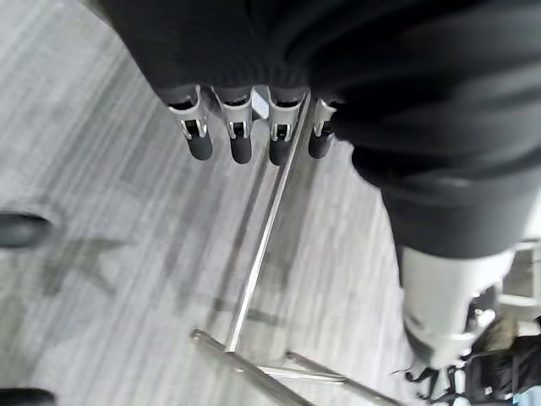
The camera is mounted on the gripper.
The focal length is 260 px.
Input: Is it pixel (502,340) or pixel (291,300) that's farther from the camera?
Output: Pixel (502,340) lies farther out.
Input: hey which is further back, pixel (518,350) or pixel (106,379)
Output: pixel (518,350)
Input: Checking: how far is pixel (291,300) from pixel (518,350)? Roughly is fine.
Output: approx 1504 mm
Input: Which has the larger depth value, pixel (219,385) or pixel (58,113)?
Output: Pixel (219,385) is the more distant one.
Input: Would you say pixel (79,120) lies more than 1100 mm from where the camera is? Answer yes or no.
Output: no
Input: Pixel (106,379) and pixel (219,385): distance? Roughly is fine.
Output: Approximately 307 mm.
